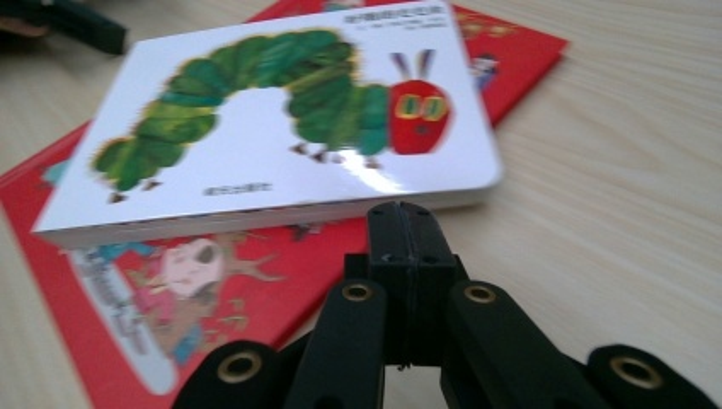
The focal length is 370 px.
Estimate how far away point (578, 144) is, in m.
0.160
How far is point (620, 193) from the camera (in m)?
0.144
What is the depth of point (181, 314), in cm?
13.1
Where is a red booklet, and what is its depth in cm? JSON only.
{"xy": [154, 300], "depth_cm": 13.6}
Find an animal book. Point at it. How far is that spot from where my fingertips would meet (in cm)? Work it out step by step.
Where the fingertips would meet: at (389, 225), depth ≈ 11.2 cm
Animal book: at (293, 120), depth ≈ 15.8 cm
Forward = object depth − fingertip depth = 15.8 − 11.2 = 4.6 cm
Right of the fingertips ≈ -3.7 cm
Down from the fingertips ≈ -4.2 cm
Total distance = √(forward² + right² + down²) = √(4.6² + (-3.7)² + (-4.2)²) = 7.2 cm
